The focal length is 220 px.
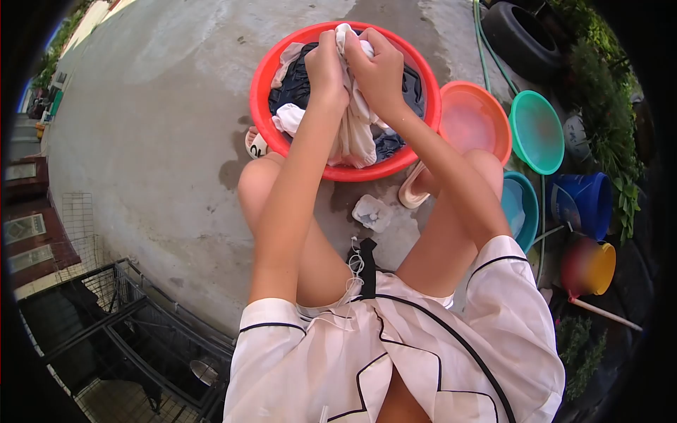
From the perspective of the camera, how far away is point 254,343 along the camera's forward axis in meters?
0.179

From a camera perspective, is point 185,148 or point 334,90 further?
point 185,148

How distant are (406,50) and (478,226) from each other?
646mm

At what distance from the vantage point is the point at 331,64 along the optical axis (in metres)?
0.205

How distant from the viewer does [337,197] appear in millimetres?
749

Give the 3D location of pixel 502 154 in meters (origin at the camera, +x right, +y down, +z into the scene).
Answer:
(0.697, -0.229, 0.681)

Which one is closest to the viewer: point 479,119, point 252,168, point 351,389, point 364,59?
point 351,389

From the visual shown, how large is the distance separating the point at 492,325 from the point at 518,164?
1009 millimetres

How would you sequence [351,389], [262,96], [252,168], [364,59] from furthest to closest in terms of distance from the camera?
[262,96] > [252,168] > [364,59] > [351,389]

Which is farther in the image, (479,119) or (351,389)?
(479,119)

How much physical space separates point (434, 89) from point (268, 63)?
0.546m

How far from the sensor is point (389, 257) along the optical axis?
2.457 ft

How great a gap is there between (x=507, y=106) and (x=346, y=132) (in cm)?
98.9

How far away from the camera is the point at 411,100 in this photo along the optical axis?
0.593m

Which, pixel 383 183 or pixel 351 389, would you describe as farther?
pixel 383 183

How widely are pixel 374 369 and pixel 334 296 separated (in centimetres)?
22.0

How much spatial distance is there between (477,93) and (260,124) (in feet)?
2.672

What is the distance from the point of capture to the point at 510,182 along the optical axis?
2.303 feet

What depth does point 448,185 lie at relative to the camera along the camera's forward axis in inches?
9.30

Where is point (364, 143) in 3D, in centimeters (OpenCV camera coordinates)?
(6.8, -14.6, 46.7)

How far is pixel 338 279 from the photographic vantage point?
0.416 meters

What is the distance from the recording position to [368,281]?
1.516ft

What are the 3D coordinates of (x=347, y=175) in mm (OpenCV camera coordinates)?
(34, -88, 564)
